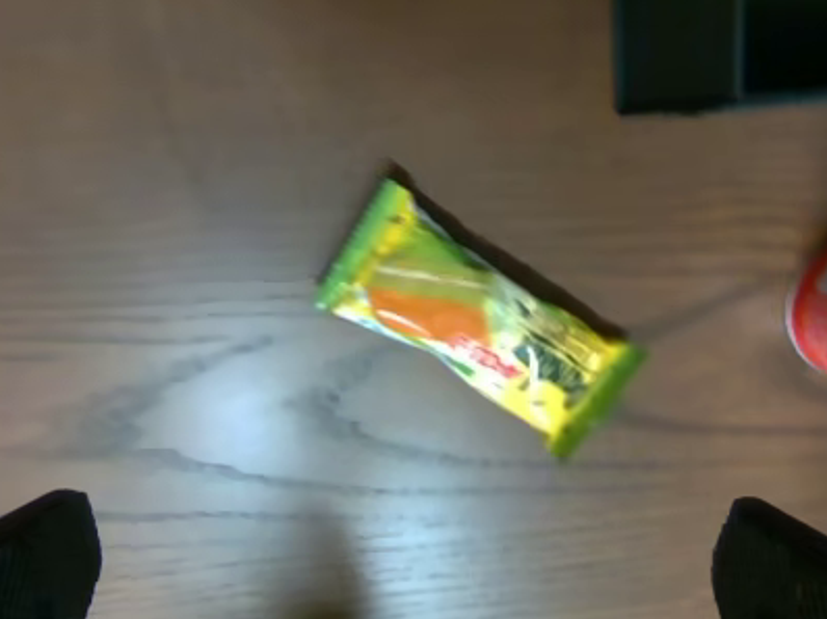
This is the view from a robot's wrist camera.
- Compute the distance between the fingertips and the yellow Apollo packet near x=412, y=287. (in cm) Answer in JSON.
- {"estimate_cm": 16.9}
